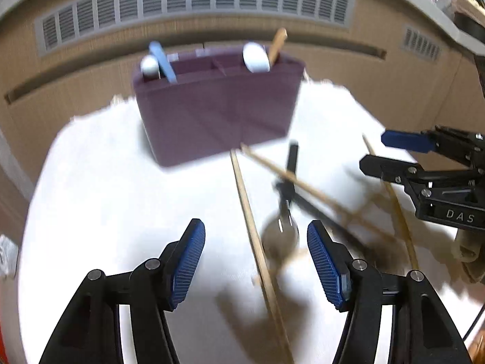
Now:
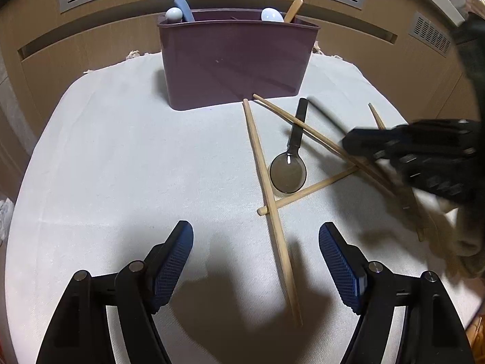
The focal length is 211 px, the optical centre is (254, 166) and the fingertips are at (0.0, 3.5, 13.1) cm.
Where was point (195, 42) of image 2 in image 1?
[175, 101]
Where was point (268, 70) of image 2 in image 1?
[256, 113]
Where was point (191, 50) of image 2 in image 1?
[171, 111]
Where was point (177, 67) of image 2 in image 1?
[158, 128]
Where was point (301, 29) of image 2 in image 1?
[287, 73]
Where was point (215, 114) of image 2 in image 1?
[203, 171]
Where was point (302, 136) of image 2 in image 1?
[293, 190]
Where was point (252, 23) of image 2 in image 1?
[234, 76]
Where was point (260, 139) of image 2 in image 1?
[249, 201]
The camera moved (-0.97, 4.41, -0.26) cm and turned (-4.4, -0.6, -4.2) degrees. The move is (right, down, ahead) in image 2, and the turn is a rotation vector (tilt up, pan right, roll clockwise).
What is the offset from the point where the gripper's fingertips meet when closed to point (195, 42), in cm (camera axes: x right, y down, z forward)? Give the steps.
Match in image 1: (175, 101)
Lens distortion: too large to triangulate
Depth ≈ 17.5 cm
Right of the camera ≈ -5.8 cm
Down from the camera ≈ -12.1 cm
Offset = (right, down, depth) − fingertips = (-5.8, -12.1, 17.5) − (0.0, 3.5, 13.1) = (-5.8, -15.6, 4.4) cm
If I closed now, would that point be between the fingertips? no
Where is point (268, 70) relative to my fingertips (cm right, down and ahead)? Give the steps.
Match in image 1: (256, 113)
Lens distortion: too large to triangulate
Depth ≈ 23.6 cm
Right of the camera ≈ 1.7 cm
Down from the camera ≈ -11.6 cm
Offset = (right, down, depth) − fingertips = (1.7, -11.6, 23.6) − (0.0, 3.5, 13.1) = (1.7, -15.1, 10.5) cm
If I closed now, would that point be between the fingertips? no
